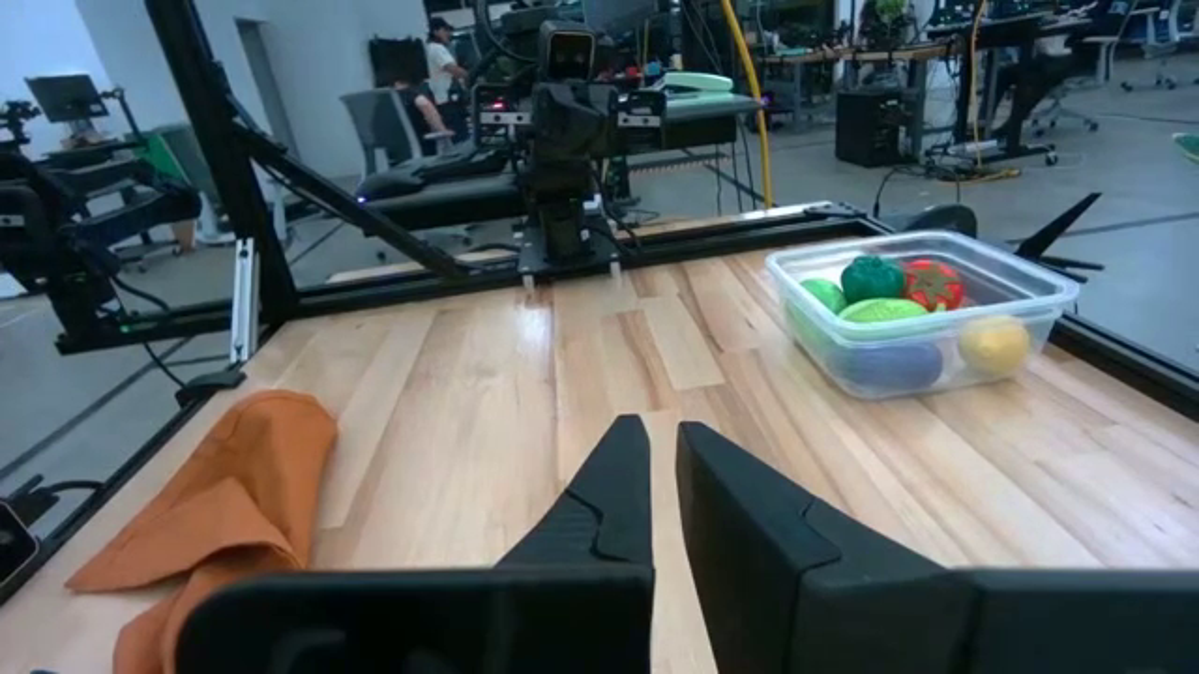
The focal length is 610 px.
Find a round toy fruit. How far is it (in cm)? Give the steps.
Location: (933, 289)
Edge pixels: (905, 284), (962, 284)
Span in the image = 962 - 905 = 57 px
Physical span ~ 4.5 cm
Depth = focal length * physical span / span in the image = 610 * 4.5 / 57 = 48.2 cm
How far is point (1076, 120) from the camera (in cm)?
463.5
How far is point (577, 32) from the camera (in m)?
0.558
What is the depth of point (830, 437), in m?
0.403
